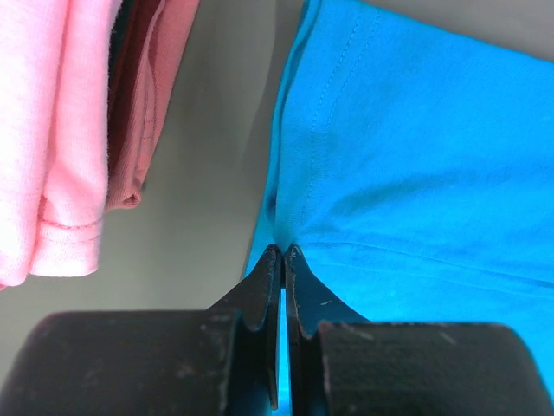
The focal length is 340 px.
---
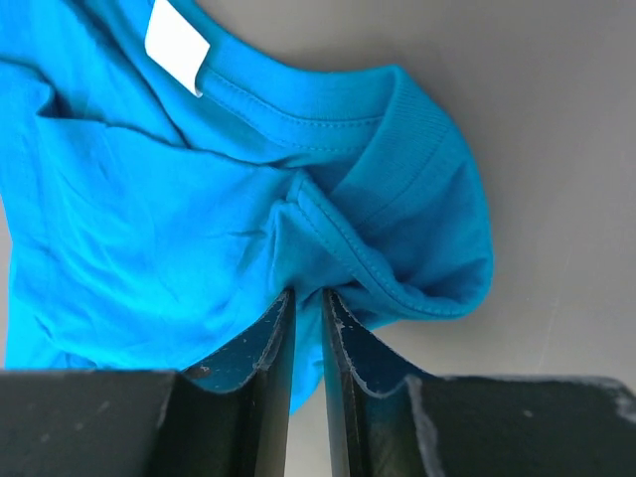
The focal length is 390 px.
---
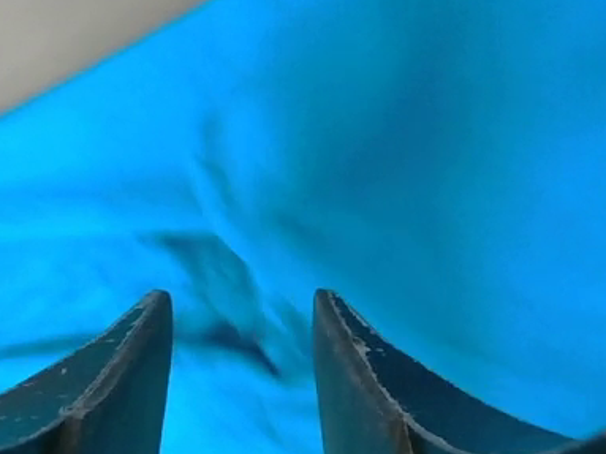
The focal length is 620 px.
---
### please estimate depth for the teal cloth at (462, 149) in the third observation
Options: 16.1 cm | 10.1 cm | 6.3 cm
16.1 cm

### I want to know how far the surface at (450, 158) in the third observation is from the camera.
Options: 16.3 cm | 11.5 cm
16.3 cm

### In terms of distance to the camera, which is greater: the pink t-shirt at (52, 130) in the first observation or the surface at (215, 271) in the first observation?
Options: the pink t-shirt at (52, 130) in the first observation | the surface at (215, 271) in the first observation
the surface at (215, 271) in the first observation

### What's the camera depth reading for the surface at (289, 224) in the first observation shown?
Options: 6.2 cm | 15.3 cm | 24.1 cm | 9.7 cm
15.3 cm

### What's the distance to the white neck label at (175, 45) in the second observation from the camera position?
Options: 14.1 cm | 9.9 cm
14.1 cm

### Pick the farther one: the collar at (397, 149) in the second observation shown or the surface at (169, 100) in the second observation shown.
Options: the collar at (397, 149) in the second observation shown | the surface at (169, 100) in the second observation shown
the surface at (169, 100) in the second observation shown

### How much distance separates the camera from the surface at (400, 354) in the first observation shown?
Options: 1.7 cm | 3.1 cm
3.1 cm

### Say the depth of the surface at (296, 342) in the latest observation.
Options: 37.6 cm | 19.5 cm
19.5 cm

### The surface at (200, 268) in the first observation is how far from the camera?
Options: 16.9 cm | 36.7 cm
16.9 cm

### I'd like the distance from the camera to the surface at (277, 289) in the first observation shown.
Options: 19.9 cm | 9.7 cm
9.7 cm

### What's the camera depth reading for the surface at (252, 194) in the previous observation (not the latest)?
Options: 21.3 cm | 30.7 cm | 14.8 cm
14.8 cm

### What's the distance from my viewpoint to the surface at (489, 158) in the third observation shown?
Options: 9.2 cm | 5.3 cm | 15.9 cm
15.9 cm

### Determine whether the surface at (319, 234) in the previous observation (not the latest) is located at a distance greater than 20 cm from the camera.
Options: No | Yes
No

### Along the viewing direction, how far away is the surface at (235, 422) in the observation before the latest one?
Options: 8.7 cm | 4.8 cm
4.8 cm

